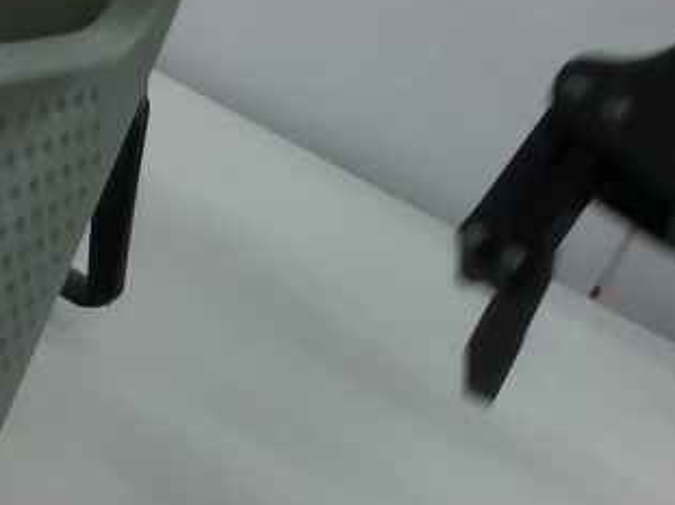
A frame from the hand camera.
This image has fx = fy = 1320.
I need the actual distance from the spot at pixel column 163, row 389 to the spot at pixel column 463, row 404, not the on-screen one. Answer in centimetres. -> around 17 centimetres
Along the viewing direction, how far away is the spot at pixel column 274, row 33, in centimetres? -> around 93 centimetres
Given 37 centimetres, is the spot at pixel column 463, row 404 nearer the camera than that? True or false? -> false
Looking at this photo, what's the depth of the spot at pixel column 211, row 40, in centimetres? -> around 94 centimetres
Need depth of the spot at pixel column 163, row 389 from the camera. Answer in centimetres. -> around 50 centimetres
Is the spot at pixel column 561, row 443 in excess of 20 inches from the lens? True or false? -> true
